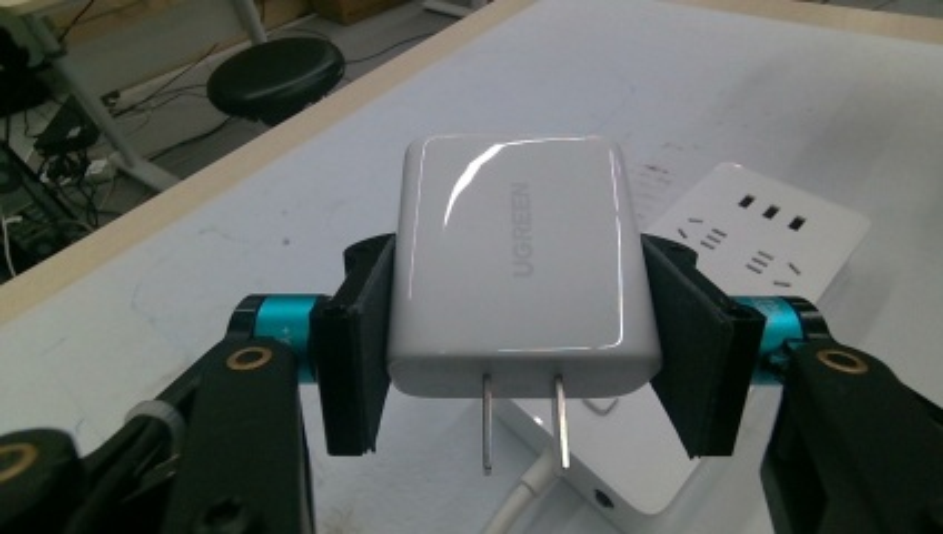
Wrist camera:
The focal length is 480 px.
distance camera to the white plug-in charger seen at (x=521, y=297) = 3.6 in.
the white plug-in charger seen at (x=521, y=297) width = 1.9 in.
